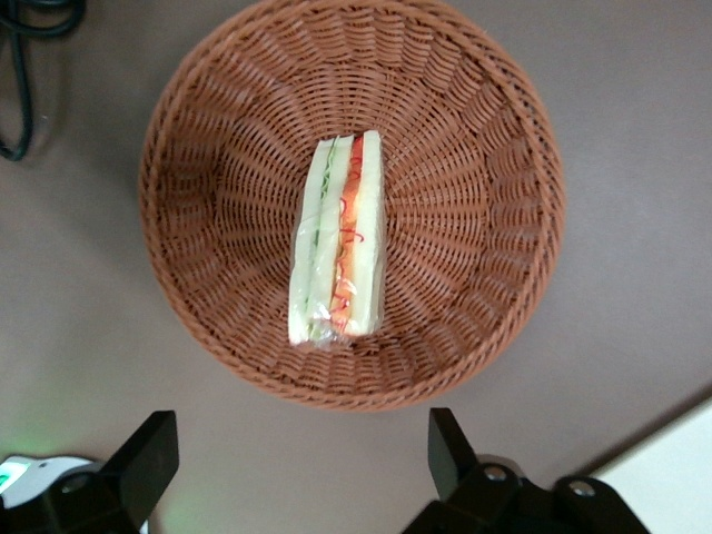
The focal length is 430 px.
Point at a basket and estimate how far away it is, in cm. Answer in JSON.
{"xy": [190, 146], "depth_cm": 31.3}
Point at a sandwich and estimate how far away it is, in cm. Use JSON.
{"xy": [336, 238], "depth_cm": 26.5}
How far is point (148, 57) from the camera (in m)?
0.331
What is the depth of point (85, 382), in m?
0.419
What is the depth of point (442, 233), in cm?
33.1
